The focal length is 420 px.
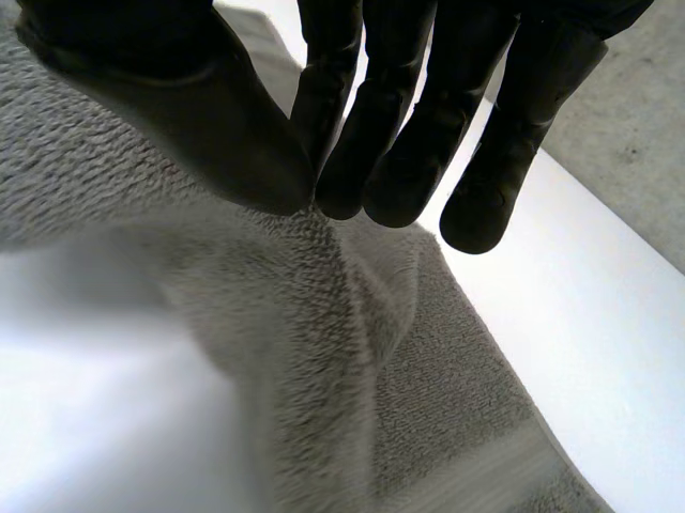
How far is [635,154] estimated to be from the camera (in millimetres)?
590

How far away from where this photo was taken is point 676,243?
1.928 ft

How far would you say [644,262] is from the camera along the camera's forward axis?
56.5cm

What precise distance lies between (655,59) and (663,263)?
274mm

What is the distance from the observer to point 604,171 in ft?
2.043

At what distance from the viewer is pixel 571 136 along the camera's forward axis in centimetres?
63.9

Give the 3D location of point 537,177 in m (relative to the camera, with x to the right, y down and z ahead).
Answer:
(0.281, -0.106, 0.592)

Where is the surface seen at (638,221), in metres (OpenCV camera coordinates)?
(0.438, -0.046, 0.611)

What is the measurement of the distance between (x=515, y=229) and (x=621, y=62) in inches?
12.38

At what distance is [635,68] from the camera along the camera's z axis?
1.843 feet

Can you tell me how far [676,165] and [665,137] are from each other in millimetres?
41

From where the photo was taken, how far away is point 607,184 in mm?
624

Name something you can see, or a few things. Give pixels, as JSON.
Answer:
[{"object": "towel", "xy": [353, 354]}]

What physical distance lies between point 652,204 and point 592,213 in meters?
0.087

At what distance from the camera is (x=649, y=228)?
604mm
